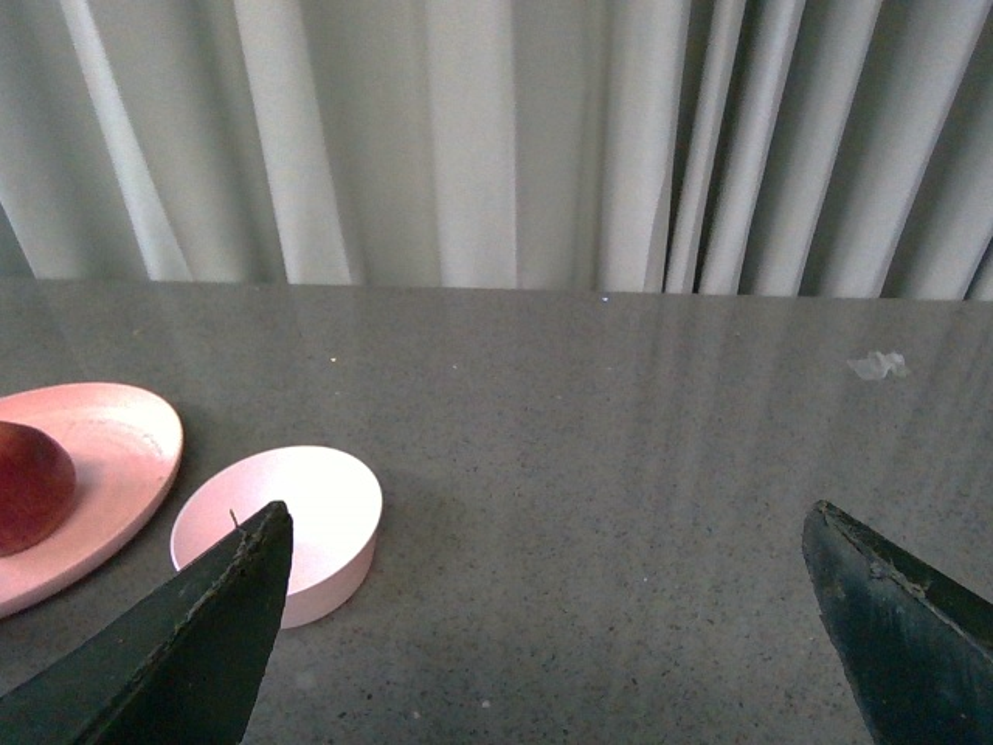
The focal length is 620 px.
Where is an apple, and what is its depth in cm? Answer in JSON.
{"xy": [36, 464], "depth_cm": 39.4}
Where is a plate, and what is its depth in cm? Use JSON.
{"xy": [118, 433], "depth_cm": 50.1}
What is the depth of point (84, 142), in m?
0.697
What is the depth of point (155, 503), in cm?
42.0
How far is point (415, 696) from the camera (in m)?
0.319
